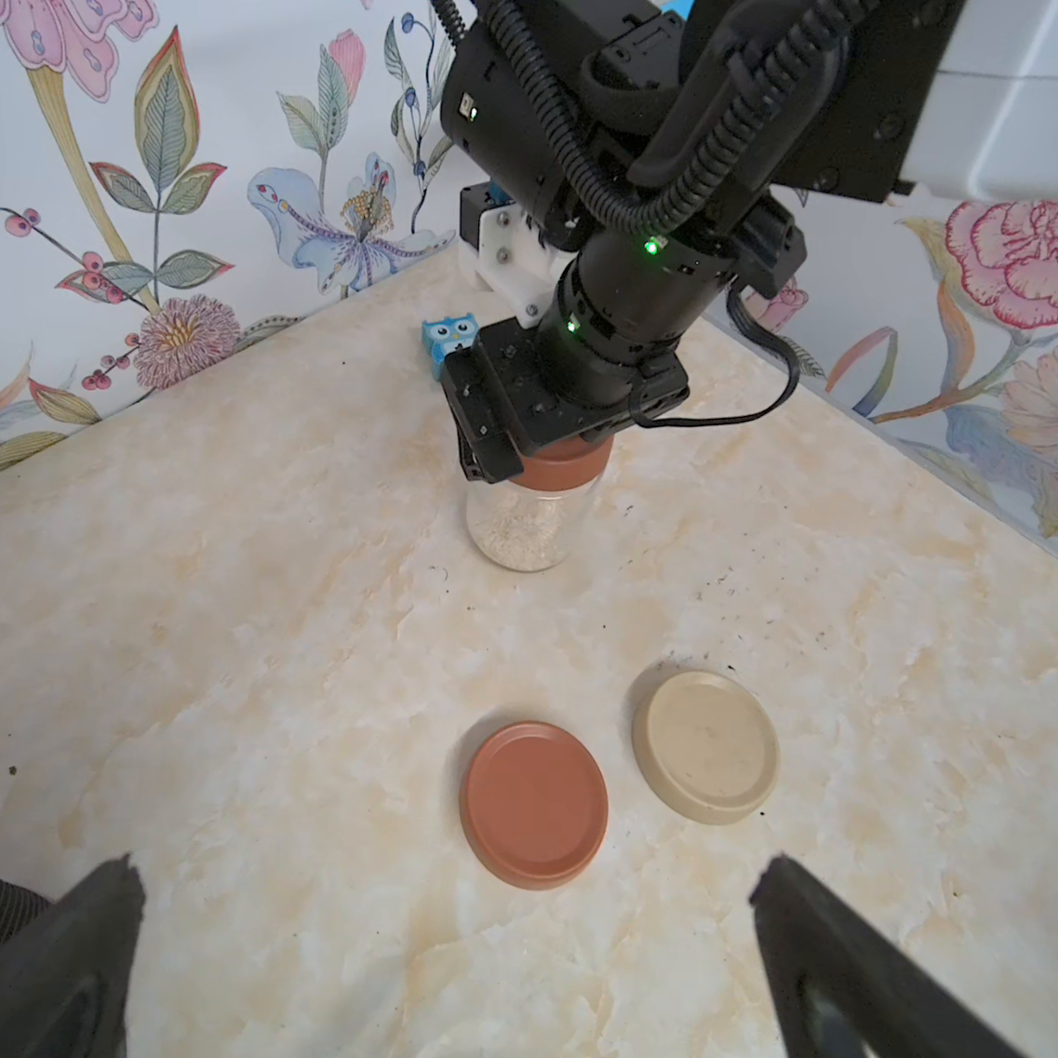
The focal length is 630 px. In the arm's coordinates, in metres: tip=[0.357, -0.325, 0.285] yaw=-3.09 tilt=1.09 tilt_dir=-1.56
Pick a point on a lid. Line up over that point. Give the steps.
Lid: pixel (530, 792)
Spot straight below the gripper: (417, 980)
Error right in the image ≈ 0.060 m
Error up in the image ≈ 0.082 m
Image right, in the arm's axes = (cos(yaw), sin(yaw)) = (cos(-3.09), sin(-3.09)) = (-0.999, -0.052)
Image up, in the arm's axes = (-sin(yaw), cos(yaw)) = (0.052, -0.999)
Move = error right × image right + error up × image up = 0.060 × (-0.999, -0.052) + 0.082 × (0.052, -0.999) = (-0.056, -0.085) m
New position = tip + move = (0.357, -0.325) + (-0.056, -0.085) = (0.301, -0.410) m
Length of the move = √((-0.056)² + (-0.085)²) = 0.102 m
Lined up before the move (within 0.02 m)? 0.102 ≥ 0.02, so no
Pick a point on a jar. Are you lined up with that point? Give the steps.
Jar: pixel (525, 516)
Spot straight below the gripper: (417, 980)
Error right in the image ≈ 0.060 m
Error up in the image ≈ 0.224 m
Image right, in the arm's axes = (cos(yaw), sin(yaw)) = (cos(-3.09), sin(-3.09)) = (-0.999, -0.052)
Image up, in the arm's axes = (-sin(yaw), cos(yaw)) = (0.052, -0.999)
Move = error right × image right + error up × image up = 0.060 × (-0.999, -0.052) + 0.224 × (0.052, -0.999) = (-0.048, -0.227) m
New position = tip + move = (0.357, -0.325) + (-0.048, -0.227) = (0.309, -0.552) m
Length of the move = √((-0.048)² + (-0.227)²) = 0.232 m
Lined up (within 0.02 m)? 0.232 ≥ 0.02, so no
